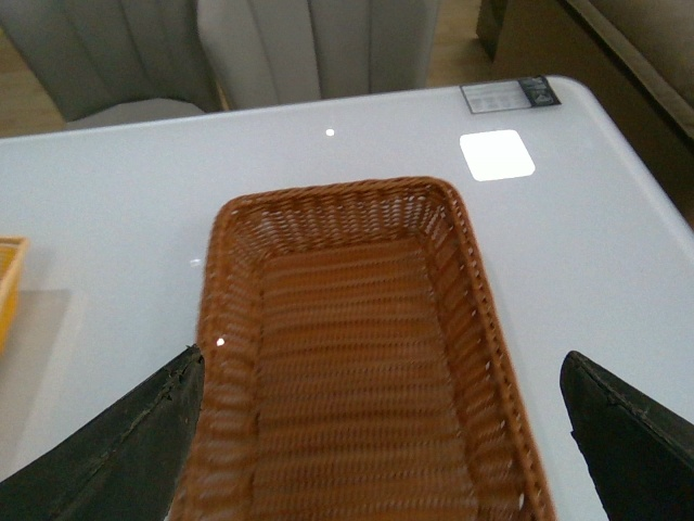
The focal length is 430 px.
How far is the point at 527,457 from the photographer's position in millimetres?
283

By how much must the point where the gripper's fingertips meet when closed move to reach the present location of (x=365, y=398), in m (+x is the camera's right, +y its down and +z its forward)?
(0.008, 0.094, 0.278)

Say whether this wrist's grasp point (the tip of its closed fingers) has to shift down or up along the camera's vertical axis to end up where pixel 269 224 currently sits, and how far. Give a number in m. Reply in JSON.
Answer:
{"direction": "up", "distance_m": 0.066}

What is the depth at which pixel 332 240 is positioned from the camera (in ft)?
1.564

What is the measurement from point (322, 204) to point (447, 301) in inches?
6.31

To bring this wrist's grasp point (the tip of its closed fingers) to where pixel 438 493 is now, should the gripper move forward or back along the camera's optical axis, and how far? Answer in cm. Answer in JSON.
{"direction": "forward", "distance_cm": 22.7}

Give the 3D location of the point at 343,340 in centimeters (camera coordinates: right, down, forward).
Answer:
(-0.4, 7.1, 41.4)

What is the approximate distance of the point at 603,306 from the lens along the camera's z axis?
17.28 inches

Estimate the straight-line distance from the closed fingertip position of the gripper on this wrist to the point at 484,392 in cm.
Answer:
27.0

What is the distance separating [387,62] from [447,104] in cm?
36.3

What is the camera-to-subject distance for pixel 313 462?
1.139 ft

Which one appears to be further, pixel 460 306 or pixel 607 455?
pixel 460 306

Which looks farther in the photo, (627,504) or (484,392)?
(484,392)

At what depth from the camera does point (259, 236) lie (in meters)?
0.459

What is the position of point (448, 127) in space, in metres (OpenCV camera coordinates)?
(0.147, -0.201, 0.628)

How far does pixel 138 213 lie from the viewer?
0.534 m

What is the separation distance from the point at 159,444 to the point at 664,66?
1064 mm

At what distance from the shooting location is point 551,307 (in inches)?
17.08

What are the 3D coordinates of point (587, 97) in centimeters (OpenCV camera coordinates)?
(36.9, -25.9, 65.8)

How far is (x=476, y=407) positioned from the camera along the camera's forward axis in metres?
0.344

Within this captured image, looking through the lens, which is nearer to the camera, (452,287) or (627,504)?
(627,504)

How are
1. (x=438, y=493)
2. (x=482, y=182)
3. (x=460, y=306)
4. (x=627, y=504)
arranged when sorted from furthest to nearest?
1. (x=482, y=182)
2. (x=460, y=306)
3. (x=438, y=493)
4. (x=627, y=504)

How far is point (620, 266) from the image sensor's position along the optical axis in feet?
1.548

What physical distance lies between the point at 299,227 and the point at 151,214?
0.671ft

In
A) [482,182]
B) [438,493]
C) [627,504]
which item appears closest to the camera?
[627,504]

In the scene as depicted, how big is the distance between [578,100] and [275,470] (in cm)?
66.0

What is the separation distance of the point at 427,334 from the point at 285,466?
172mm
